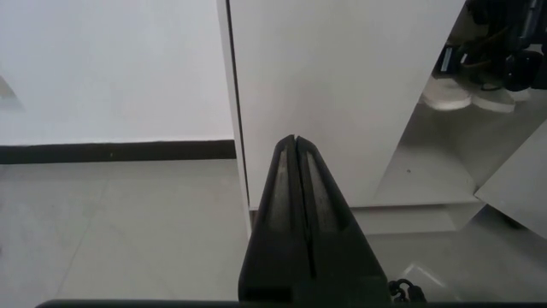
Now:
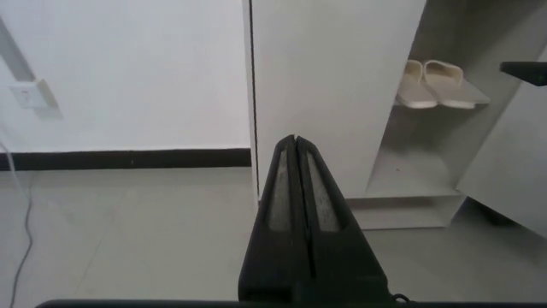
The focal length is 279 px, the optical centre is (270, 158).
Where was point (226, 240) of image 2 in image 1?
[214, 248]
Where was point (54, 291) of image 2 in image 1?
[24, 307]
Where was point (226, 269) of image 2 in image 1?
[214, 281]
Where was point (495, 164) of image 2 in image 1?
[531, 176]
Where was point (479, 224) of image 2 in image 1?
[497, 229]
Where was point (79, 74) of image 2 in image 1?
[33, 57]
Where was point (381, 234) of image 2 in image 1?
[387, 241]
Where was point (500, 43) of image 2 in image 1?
out of view
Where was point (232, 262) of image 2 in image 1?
[220, 273]
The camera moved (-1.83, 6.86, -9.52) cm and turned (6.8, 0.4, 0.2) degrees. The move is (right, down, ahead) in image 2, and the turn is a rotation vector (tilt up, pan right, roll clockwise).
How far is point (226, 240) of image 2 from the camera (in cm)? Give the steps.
Match in image 1: (214, 248)
Lens distortion: small
Corrected for the turn = (214, 248) rotated by (-6.8, -0.4, -0.2) degrees = (210, 287)
Shift in y = 287 - 240 = 47 px
Pixels from centre = 287 - 158 = 129 px
Depth = (focal length * move down - pixels from centre * move ahead) / shift = (279 * 6.86 - 129 * (-9.52)) / 47 = (1913.94 - (-1228.08)) / 47 = 3142.02 / 47 = 66.9 cm
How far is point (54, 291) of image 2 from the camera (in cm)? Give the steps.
Match in image 1: (24, 307)
Lens distortion: small
Corrected for the turn = (24, 307) rotated by (-6.8, -0.4, -0.2) degrees = (2, 355)
Shift in y = 355 - 291 = 64 px
Pixels from centre = 355 - 158 = 197 px
Depth = (focal length * move down - pixels from centre * move ahead) / shift = (279 * 6.86 - 197 * (-9.52)) / 64 = (1913.94 - (-1875.44)) / 64 = 3789.38 / 64 = 59.2 cm
